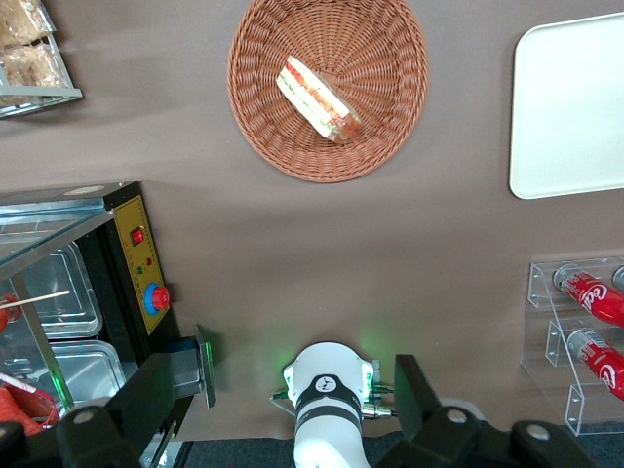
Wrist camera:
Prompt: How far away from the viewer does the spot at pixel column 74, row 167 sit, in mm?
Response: Somewhere near 668 millimetres.

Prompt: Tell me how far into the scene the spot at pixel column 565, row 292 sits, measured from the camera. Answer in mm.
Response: It's roughly 711 millimetres from the lens.

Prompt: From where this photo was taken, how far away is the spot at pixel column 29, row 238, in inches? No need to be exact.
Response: The camera is 18 inches from the spot at pixel column 29, row 238.

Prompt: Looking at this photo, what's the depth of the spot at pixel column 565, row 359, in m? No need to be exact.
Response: Somewhere near 0.76 metres.

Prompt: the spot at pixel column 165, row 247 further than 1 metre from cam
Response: No.

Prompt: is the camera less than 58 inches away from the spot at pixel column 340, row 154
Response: Yes.

